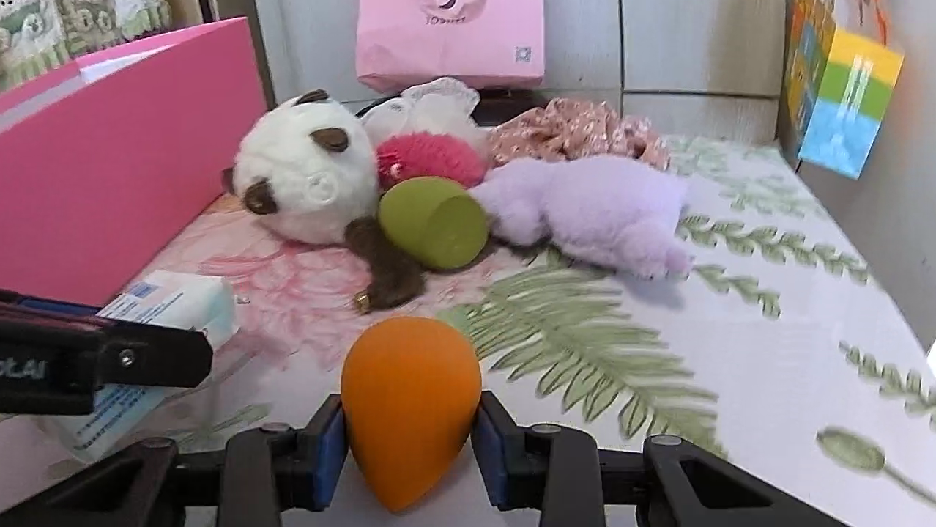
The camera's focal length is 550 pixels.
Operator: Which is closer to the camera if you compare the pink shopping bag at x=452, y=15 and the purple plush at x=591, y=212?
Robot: the purple plush
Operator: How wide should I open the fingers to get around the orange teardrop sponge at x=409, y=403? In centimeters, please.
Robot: 3.2cm
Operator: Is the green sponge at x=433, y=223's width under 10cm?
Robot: yep
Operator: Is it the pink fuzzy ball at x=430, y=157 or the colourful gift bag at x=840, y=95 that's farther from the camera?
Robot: the colourful gift bag
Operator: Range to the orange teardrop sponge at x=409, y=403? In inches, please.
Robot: 4.8in
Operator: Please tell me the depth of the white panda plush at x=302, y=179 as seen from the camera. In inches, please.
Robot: 9.8in
